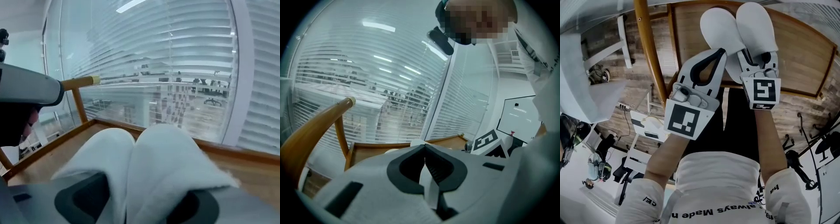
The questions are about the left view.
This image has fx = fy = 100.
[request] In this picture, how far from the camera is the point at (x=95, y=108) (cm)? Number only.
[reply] 55.0
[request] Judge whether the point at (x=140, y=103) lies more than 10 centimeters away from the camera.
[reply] Yes.
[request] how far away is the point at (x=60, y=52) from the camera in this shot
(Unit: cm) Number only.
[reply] 63.7
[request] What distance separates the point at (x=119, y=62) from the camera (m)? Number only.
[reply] 0.351
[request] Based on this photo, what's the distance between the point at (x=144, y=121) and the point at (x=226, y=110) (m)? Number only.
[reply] 0.258
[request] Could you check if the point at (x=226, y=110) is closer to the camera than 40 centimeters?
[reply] Yes.
